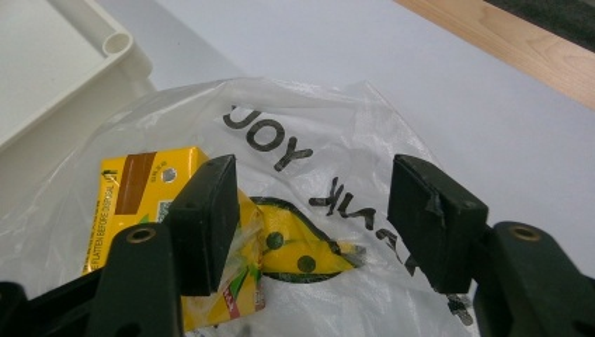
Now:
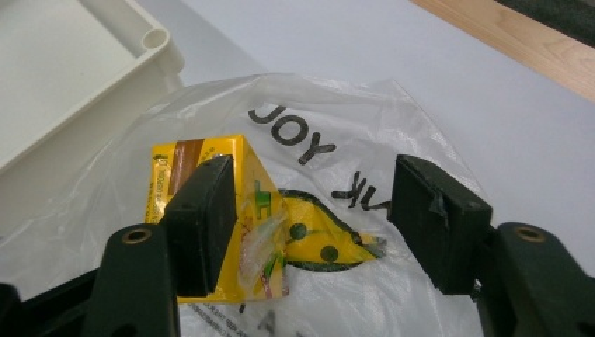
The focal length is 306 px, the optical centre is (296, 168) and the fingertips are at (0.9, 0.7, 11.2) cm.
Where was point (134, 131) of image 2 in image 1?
[93, 141]
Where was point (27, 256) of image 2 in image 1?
out of view
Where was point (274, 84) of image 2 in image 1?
[242, 89]
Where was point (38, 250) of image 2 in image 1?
out of view
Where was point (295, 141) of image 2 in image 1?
[271, 146]
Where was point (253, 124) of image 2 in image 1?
[228, 129]
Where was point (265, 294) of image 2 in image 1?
[230, 314]
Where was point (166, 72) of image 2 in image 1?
[132, 77]
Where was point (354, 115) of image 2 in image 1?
[331, 119]
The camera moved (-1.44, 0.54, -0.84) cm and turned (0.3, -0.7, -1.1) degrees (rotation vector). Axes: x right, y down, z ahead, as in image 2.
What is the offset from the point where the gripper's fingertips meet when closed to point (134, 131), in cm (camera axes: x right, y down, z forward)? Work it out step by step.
In image 1: (93, 141)
Lens distortion: small
Without the rotation = (93, 141) rotated by (-0.3, 0.7, 1.1) degrees = (99, 139)
Parallax in x = 99 - 134 = -35 px
Pixels from centre = 99 - 296 = -197 px
Depth = (focal length * move right - pixels from centre * move ahead) / parallax = (306 * (-1.44) - (-197) * (-0.84)) / (-35) = (-440.64 - 165.48) / (-35) = -606.12 / (-35) = 17.3 cm
Right of the camera = (x - centre x) * depth / focal length = (134 - 296) * 17.3 / 306 = -9.2 cm
Down from the camera = (y - centre y) * depth / focal length = (131 - 168) * 17.3 / 306 = -2.1 cm
From the fingertips = (right, down, depth) - fingertips = (-9.2, -2.1, 17.3) - (0.9, 0.7, 11.2) = (-10.1, -2.8, 6.1) cm
Between the fingers? no
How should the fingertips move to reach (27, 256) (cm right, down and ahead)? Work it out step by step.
In image 1: out of view, so can't triangulate
Estimated depth: about 17.2 cm
Right of the camera: about -15.3 cm
Down from the camera: about 5.0 cm
From the fingertips = (right, down, depth) - fingertips = (-15.3, 5.0, 17.2) - (0.9, 0.7, 11.2) = (-16.2, 4.3, 6.0) cm
Between the fingers? no
